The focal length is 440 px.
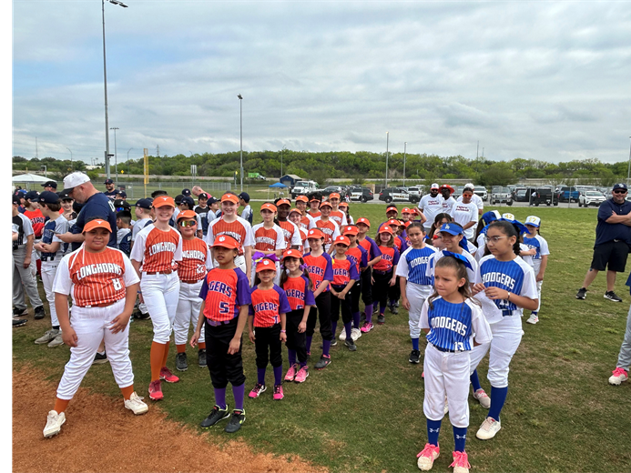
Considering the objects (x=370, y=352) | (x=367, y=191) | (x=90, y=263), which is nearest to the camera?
(x=90, y=263)

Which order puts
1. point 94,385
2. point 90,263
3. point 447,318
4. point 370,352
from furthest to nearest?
point 370,352 → point 94,385 → point 90,263 → point 447,318

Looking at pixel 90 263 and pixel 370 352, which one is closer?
pixel 90 263

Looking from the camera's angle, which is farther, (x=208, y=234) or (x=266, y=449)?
(x=208, y=234)

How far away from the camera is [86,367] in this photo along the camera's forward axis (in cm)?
458

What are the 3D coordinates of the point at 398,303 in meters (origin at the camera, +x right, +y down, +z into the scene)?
(1.76, 1.42, 9.21)

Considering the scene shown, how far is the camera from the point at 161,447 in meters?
4.27

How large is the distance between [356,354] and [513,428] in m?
2.51

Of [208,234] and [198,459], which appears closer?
[198,459]

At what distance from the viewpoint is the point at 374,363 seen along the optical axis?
20.2 feet

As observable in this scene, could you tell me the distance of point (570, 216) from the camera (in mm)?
29265

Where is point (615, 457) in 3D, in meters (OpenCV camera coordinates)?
(2.81, 2.06, 4.00)

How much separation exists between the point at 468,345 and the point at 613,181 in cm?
7930

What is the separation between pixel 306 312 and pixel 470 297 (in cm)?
215

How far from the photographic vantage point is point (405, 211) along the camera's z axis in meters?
9.60

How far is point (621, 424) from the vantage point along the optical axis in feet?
14.9

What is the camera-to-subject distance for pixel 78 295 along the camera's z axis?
4405mm

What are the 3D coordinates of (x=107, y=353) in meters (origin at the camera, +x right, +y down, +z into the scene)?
(-2.23, 1.26, 4.76)

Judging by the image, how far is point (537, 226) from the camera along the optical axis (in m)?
7.33

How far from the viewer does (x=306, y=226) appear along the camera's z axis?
9.02 meters

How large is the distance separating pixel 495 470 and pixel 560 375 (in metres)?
2.50

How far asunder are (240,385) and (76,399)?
2130 mm

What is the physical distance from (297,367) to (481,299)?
2590mm
